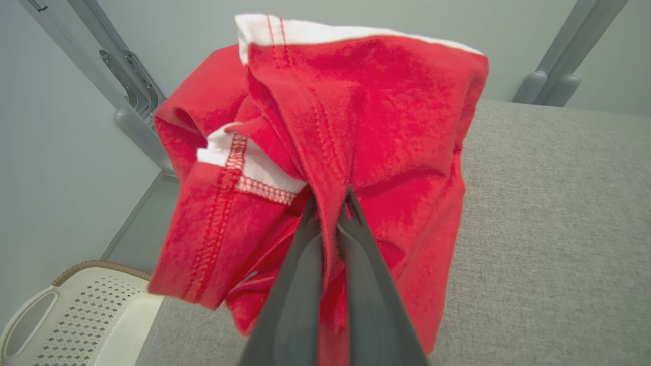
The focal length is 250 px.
### Looking at this photo, is the white basket at pixel x=77, y=315 farther from the camera than pixel x=144, y=139?
No

### Distance of pixel x=60, y=25 relative to the white basket at pixel x=77, y=315, in millimetres? No need to be exact. Use a full sentence.
The white basket at pixel x=77, y=315 and pixel x=60, y=25 are 469mm apart.

### Can you see whether pixel x=502, y=339 or pixel x=486, y=232 is farther from the camera? Use a full sentence.
Of the two, pixel x=502, y=339 and pixel x=486, y=232, the farther is pixel x=486, y=232.

